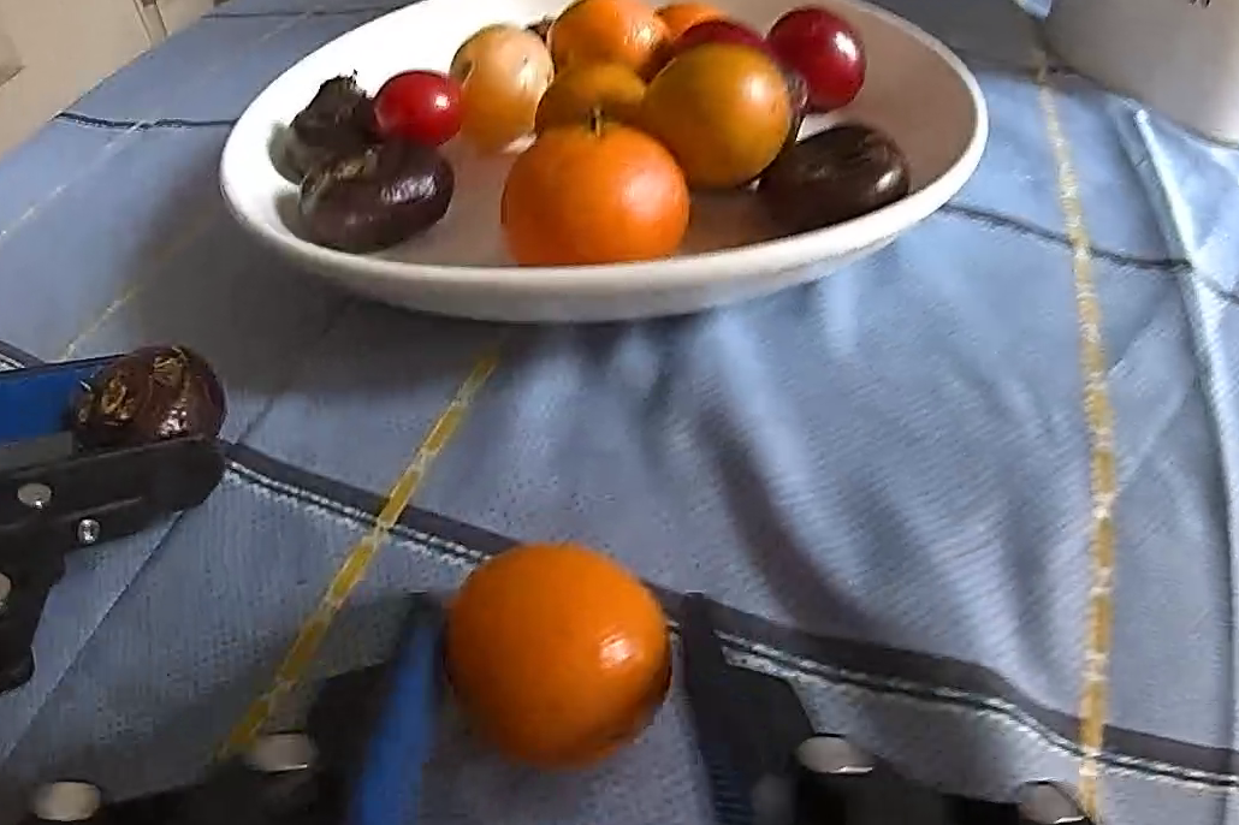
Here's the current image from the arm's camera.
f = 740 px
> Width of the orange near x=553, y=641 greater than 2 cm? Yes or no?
Yes
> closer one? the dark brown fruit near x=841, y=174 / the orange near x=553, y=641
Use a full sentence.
For the dark brown fruit near x=841, y=174 versus the orange near x=553, y=641, closer to the camera is the orange.
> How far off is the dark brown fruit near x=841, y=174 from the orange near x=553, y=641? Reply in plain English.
Straight-line distance, the orange near x=553, y=641 to the dark brown fruit near x=841, y=174: 13.3 cm.
